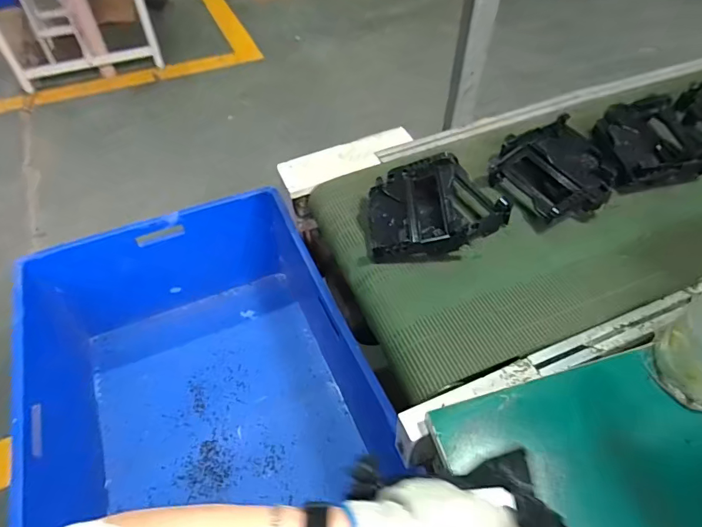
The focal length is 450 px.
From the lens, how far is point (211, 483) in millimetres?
1093

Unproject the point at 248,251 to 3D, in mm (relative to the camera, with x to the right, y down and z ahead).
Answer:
(-285, -34, 1263)

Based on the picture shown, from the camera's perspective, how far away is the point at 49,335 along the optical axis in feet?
3.497

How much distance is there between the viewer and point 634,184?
32.57 inches

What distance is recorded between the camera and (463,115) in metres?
1.010

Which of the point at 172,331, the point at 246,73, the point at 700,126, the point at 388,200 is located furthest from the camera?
the point at 246,73

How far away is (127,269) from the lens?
44.64 inches

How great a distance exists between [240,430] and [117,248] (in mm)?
546

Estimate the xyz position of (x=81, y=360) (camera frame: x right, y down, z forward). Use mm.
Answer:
(-669, 240, 1124)

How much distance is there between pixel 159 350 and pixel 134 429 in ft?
0.662

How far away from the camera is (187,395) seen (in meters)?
1.190

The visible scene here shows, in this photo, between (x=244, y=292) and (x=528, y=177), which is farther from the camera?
(x=244, y=292)

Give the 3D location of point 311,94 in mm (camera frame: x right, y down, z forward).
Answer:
(-209, -902, 2424)

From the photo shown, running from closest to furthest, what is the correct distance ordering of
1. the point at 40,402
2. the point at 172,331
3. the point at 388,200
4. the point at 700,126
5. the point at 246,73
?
the point at 388,200 < the point at 700,126 < the point at 40,402 < the point at 172,331 < the point at 246,73

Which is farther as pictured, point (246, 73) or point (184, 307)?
point (246, 73)

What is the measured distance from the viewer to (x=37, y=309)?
1.028m

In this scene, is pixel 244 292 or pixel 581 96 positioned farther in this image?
pixel 244 292

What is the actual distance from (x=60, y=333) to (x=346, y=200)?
76.7 cm

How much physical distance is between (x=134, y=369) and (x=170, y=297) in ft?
0.663

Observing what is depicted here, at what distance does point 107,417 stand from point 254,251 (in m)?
0.551

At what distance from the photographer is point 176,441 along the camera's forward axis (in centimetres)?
113.8

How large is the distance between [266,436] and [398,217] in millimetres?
685

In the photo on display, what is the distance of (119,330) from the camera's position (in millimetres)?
1176
